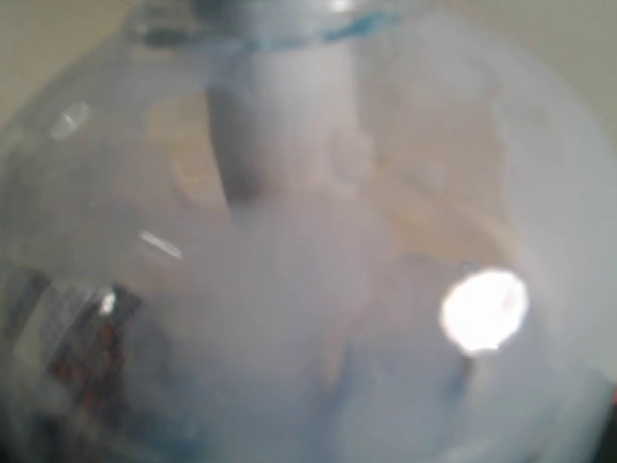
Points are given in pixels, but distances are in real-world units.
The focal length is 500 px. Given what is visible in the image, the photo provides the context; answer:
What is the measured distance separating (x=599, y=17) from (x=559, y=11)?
0.027 meters

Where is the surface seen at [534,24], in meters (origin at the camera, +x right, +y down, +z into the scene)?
(0.169, -0.155, 0.375)

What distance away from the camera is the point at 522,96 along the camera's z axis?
0.398m

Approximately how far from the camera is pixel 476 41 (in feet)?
1.324

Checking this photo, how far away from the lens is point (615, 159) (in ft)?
1.256

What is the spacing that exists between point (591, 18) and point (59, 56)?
45.0 centimetres

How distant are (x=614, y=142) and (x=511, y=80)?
0.088m

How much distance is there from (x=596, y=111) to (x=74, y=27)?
1.654 feet

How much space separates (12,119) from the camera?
0.372 m

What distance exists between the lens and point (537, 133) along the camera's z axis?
396mm

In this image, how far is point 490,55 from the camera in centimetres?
40.1

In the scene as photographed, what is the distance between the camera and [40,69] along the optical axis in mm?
442

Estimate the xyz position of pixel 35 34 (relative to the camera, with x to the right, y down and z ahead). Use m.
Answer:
(-0.271, -0.196, 0.494)

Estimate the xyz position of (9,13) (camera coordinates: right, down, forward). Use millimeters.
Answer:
(-310, -226, 516)

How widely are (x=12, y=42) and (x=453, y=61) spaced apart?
0.403 metres

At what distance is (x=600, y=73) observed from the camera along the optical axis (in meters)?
0.365

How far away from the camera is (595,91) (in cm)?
37.2
